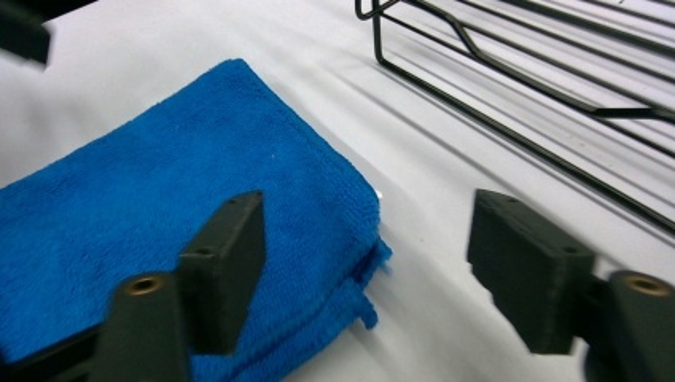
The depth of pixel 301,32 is 24.4 centimetres.
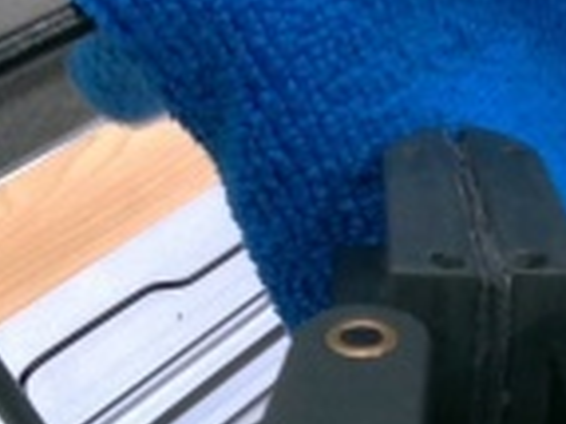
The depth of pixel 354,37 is 10.2 centimetres.
